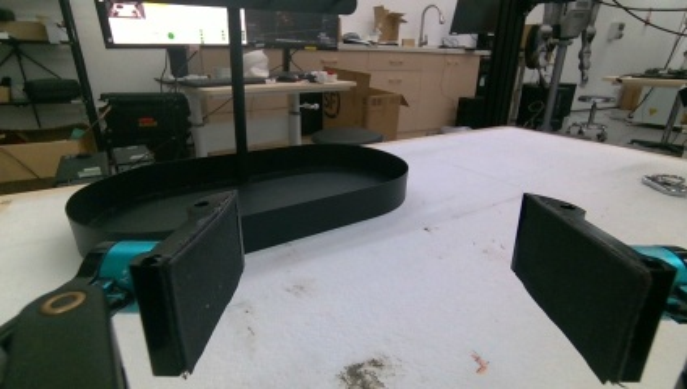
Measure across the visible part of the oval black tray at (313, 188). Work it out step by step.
Actual size ≈ 25.7 cm
Opposite edges: (70, 224), (405, 182)
Apparent size = √((405 - 70)² + (224 - 182)²) = 338 px
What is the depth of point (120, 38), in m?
1.393
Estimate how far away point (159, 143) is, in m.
2.534
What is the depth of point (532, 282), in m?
0.092
